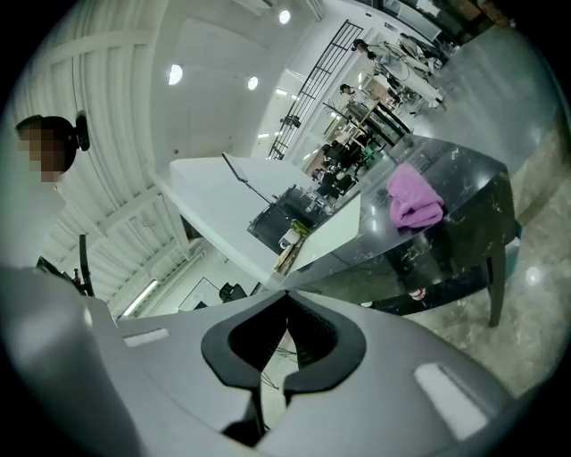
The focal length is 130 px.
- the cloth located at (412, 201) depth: 159 millimetres.
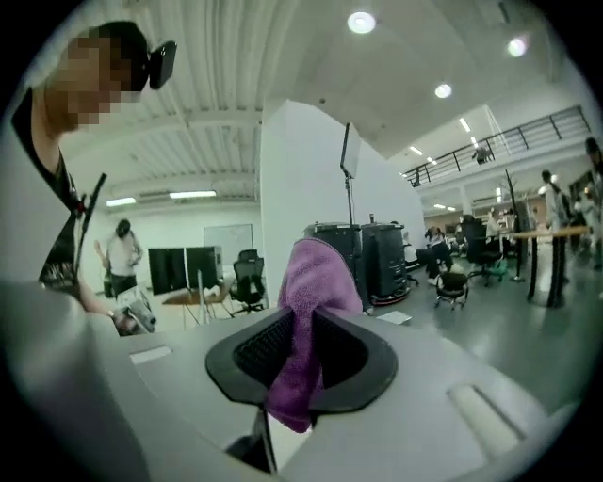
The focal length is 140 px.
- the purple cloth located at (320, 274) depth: 117 millimetres.
